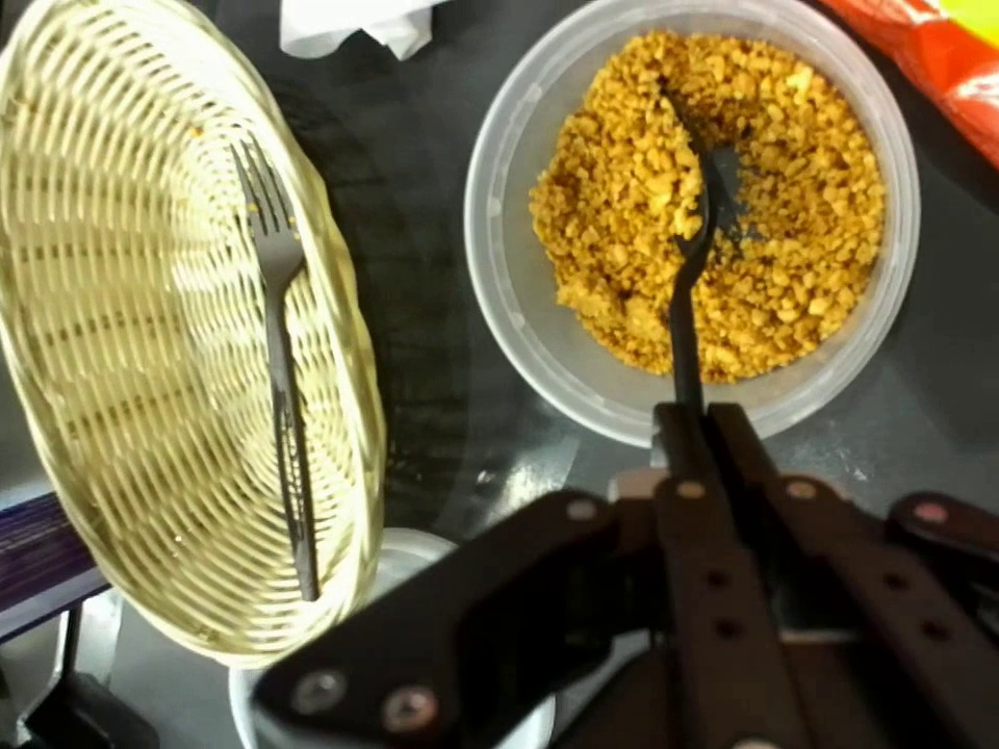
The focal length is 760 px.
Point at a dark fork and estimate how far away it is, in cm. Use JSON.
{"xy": [272, 222], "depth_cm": 28.8}
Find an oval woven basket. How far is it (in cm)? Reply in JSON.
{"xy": [124, 100], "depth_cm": 28.1}
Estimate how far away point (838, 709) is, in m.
0.083
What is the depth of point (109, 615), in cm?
40.3
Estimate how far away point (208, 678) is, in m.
0.382
